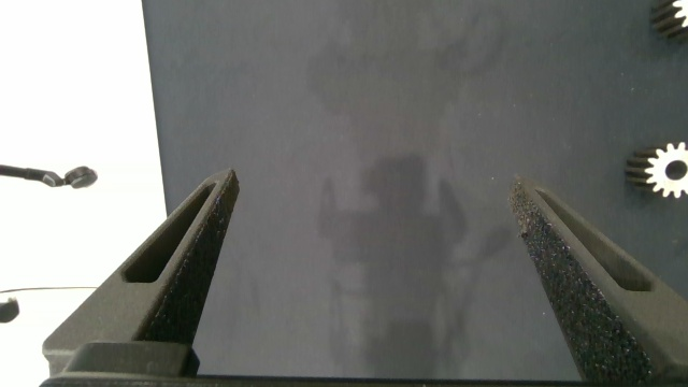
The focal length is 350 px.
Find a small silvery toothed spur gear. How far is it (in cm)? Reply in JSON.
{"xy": [658, 165], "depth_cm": 26.8}
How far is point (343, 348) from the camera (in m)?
0.351
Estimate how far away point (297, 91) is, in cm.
32.8
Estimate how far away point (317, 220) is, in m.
0.340
